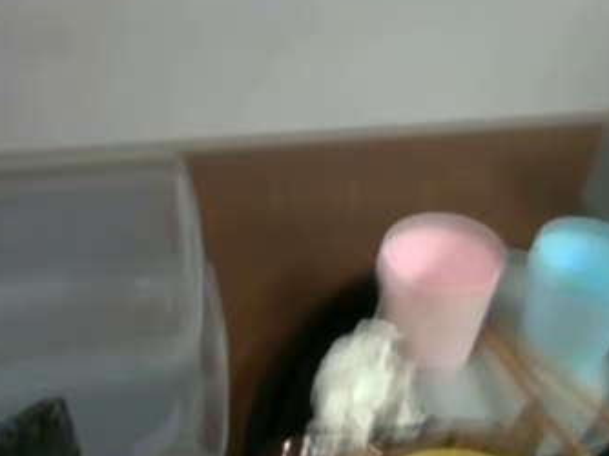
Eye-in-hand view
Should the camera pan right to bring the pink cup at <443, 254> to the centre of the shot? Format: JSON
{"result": "yes"}
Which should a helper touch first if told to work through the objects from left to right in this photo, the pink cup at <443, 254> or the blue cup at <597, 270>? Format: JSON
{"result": "the pink cup"}
